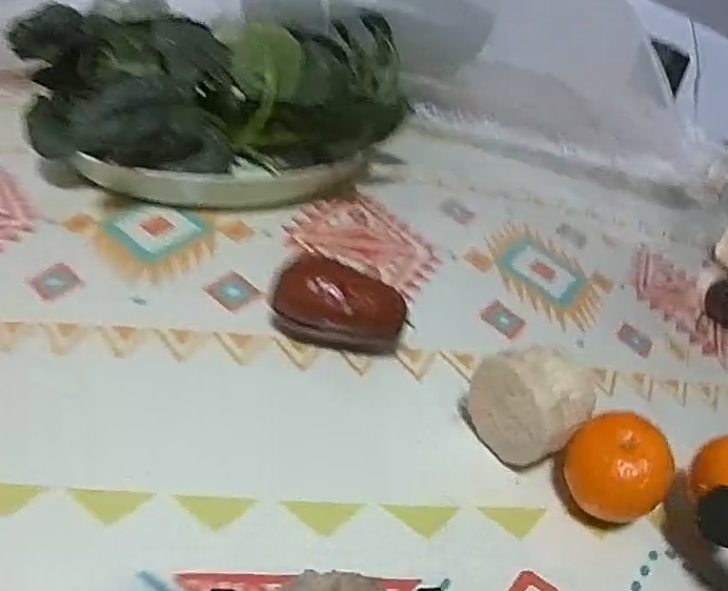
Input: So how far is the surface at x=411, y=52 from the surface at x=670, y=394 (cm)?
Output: roughly 25.6 cm
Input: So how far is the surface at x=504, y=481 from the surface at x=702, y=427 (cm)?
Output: roughly 11.4 cm
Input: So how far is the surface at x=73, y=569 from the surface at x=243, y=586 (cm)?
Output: roughly 4.6 cm
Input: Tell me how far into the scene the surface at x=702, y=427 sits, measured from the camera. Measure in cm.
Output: roughly 25.2 cm
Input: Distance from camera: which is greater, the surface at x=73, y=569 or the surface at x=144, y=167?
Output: the surface at x=144, y=167
